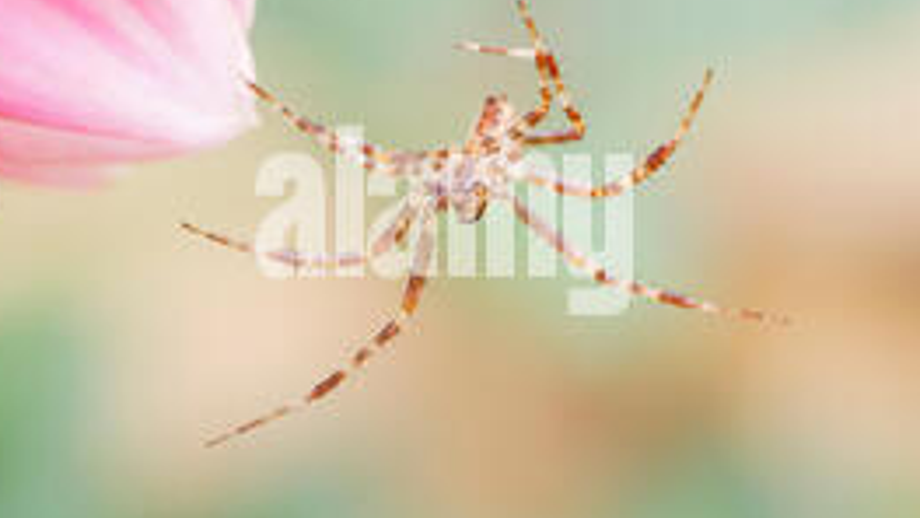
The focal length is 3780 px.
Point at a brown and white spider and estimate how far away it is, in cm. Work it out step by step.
Location: (470, 204)
Edges: (211, 442), (708, 85)
Size in the image = √((708 − 211)² + (442 − 85)²) = 612 px
Real size ≈ 3.7 cm
Distance from the camera = focal length × real size ÷ size in the image = 3780 × 3.7 ÷ 612 = 22.9 cm
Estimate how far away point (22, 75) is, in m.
0.16
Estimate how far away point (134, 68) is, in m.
0.17
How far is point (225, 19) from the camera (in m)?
0.17
